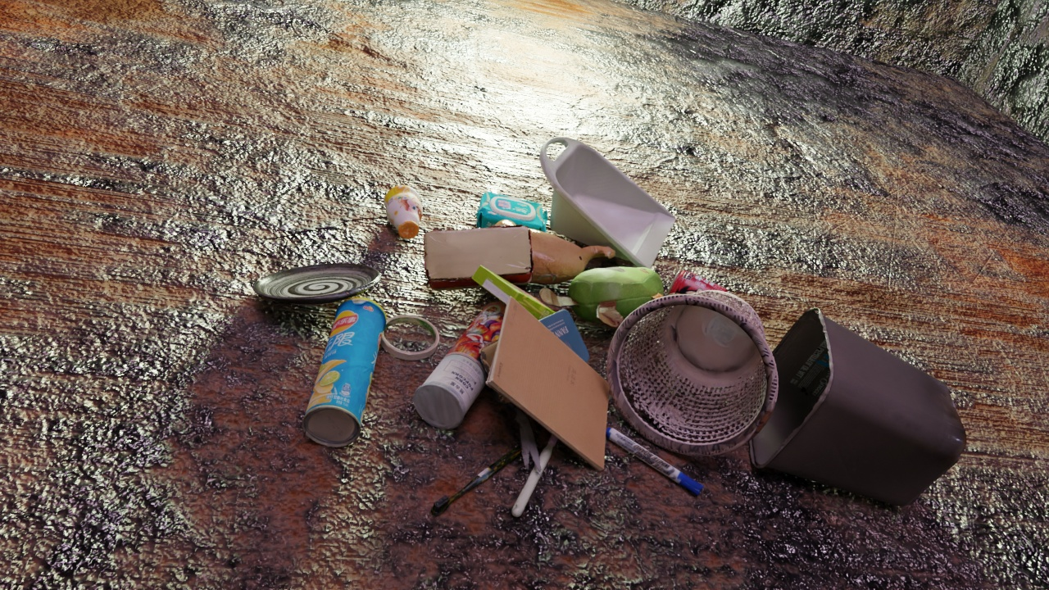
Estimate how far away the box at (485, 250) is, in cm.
117.2
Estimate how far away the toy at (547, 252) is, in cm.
128.2
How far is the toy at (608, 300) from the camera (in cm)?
120.6
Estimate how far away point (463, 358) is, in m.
1.001
